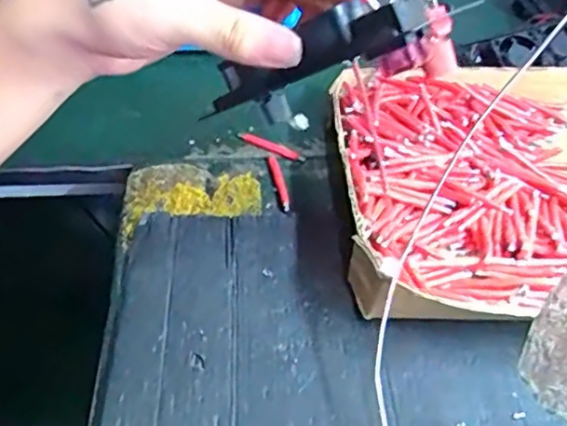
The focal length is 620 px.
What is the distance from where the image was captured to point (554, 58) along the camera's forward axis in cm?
52.0

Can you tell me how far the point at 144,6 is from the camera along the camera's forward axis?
10.20 inches

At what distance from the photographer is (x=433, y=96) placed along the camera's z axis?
1.515 feet

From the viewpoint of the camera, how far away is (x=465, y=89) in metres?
0.468

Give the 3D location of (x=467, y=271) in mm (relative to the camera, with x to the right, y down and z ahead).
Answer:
(105, 33, 357)

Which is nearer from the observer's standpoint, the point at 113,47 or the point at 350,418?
the point at 113,47

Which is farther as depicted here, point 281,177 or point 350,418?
point 281,177

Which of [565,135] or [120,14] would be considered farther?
[565,135]

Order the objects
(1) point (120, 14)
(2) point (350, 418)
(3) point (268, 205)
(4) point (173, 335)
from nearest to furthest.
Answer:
1. (1) point (120, 14)
2. (2) point (350, 418)
3. (4) point (173, 335)
4. (3) point (268, 205)

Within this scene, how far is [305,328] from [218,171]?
151 mm

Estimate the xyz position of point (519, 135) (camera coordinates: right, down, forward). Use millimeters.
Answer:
(169, -56, 446)

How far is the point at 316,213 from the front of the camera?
1.374 feet

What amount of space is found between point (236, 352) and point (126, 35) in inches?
6.92

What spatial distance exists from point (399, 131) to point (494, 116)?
77 mm

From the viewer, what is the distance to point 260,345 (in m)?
0.343

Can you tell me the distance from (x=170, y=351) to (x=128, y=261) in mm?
77

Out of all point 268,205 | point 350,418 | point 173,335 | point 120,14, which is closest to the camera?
point 120,14

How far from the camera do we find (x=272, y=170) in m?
0.451

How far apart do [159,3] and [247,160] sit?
209 mm

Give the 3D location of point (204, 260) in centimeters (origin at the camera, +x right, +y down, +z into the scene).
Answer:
(-5.0, 3.0, 38.8)

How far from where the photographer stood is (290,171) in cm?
45.4

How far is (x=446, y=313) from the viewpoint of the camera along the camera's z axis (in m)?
0.326

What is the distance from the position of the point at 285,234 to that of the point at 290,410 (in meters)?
0.122
